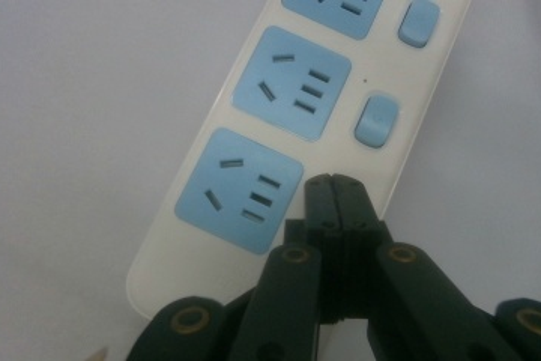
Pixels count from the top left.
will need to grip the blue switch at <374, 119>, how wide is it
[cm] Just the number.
1.0
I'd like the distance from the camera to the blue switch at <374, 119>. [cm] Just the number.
10.9
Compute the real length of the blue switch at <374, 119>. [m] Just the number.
0.017
